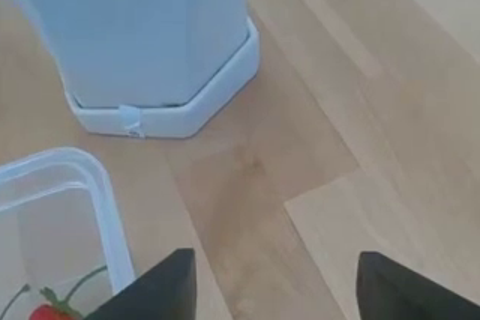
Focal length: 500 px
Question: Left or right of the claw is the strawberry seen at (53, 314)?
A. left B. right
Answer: A

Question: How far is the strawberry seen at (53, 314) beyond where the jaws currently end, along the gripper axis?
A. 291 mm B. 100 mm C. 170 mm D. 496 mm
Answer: B

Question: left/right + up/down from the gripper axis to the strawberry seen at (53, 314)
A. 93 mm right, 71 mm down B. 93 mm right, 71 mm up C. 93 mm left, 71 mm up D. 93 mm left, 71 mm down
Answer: D

